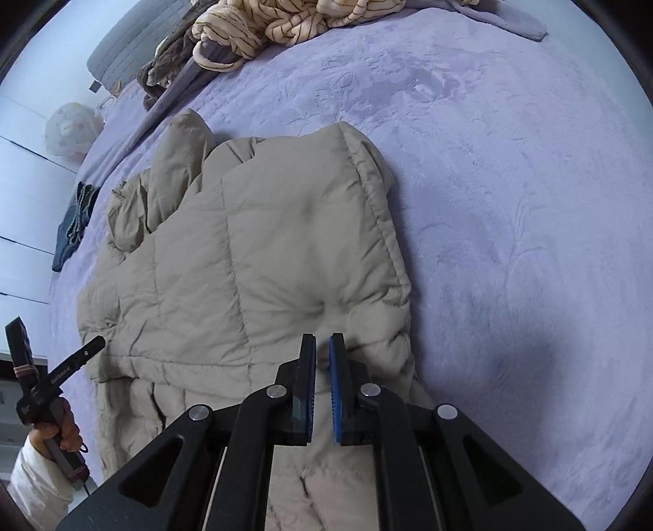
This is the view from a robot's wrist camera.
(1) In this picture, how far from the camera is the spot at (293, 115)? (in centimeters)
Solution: About 23.4 cm from the camera.
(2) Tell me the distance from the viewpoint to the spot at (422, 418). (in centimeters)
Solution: About 6.8 cm from the camera.
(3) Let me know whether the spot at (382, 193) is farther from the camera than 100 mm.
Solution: yes
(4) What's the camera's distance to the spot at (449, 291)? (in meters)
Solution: About 0.146 m from the camera.
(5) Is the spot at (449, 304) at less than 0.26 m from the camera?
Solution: yes
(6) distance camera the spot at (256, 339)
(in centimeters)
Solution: 15.1 cm.
